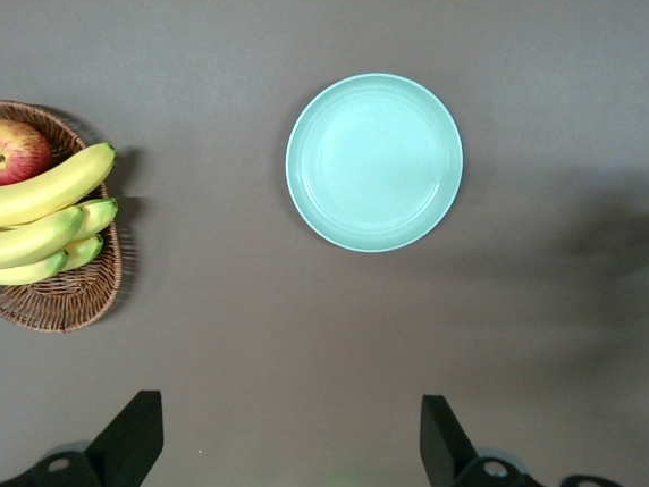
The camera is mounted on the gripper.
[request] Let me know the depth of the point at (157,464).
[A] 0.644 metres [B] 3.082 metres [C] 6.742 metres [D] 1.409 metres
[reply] A
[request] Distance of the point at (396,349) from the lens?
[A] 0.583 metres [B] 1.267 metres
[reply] A
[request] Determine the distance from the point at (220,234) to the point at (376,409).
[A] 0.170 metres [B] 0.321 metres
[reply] B
